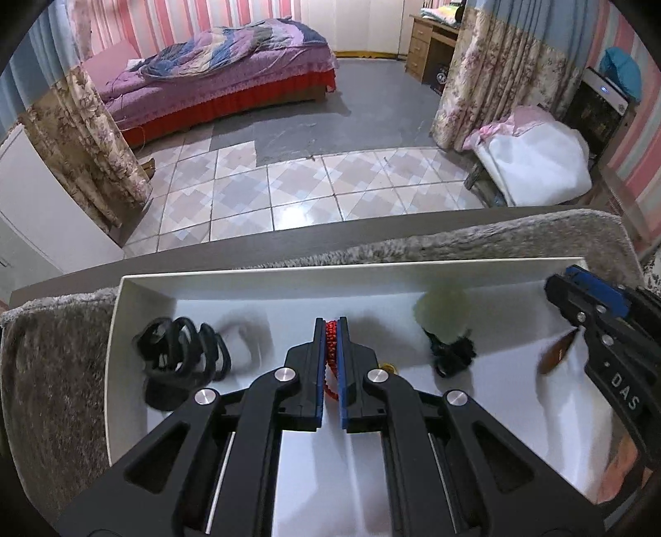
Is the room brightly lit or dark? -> Brightly lit
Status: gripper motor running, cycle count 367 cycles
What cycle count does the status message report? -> 367 cycles
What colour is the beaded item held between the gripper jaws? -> Red
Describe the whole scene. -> A black gripper holds a red beaded item over a shallow white box containing a few small objects, including a black coiled one. The box rests on a grey fuzzy cover. Behind it is a bedroom with a bed, patterned curtains, a tiled floor and pink striped walls.
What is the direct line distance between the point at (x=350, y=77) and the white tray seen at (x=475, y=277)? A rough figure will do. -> 9 ft
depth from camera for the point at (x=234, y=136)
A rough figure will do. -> 5 ft
